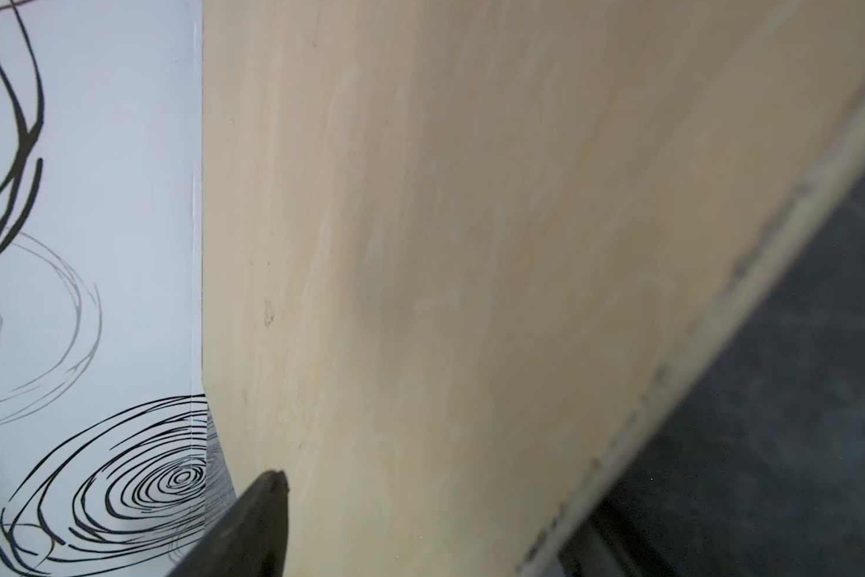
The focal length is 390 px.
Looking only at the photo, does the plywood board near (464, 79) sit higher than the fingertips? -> yes
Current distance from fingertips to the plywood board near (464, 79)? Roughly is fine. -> ~95 mm
